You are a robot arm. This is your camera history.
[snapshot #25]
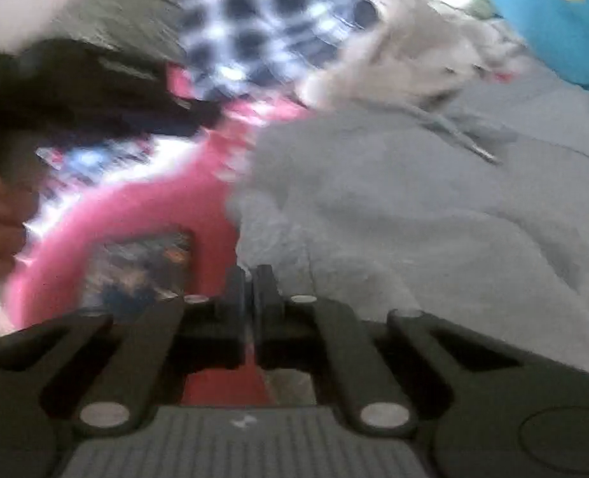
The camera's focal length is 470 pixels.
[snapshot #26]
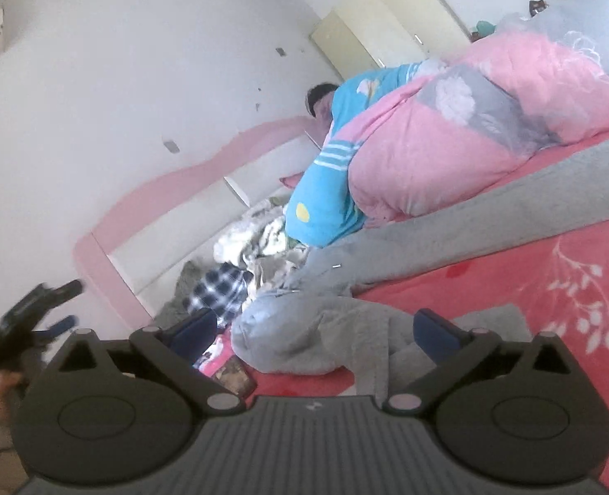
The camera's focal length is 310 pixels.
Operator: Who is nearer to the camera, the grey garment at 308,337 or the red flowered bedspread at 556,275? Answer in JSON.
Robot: {"value": "red flowered bedspread"}
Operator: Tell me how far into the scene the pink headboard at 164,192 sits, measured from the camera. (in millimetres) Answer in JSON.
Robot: {"value_mm": 1233}
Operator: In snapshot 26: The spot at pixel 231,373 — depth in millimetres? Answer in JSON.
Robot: {"value_mm": 525}
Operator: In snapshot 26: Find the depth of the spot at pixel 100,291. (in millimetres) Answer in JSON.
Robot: {"value_mm": 983}
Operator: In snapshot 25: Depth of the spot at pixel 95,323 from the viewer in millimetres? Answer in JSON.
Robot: {"value_mm": 83}
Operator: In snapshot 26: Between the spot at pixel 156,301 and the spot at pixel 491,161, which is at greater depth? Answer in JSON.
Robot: {"value": "spot at pixel 156,301"}
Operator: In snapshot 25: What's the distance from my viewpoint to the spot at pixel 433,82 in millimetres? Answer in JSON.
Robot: {"value_mm": 410}
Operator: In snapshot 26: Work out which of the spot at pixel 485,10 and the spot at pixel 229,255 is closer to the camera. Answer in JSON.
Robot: {"value": "spot at pixel 229,255"}
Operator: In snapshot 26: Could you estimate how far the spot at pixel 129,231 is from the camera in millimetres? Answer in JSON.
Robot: {"value_mm": 1105}
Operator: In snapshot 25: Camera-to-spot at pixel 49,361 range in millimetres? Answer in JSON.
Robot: {"value_mm": 68}
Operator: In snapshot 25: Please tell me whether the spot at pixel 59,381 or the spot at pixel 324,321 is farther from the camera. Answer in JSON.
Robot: {"value": "spot at pixel 324,321"}
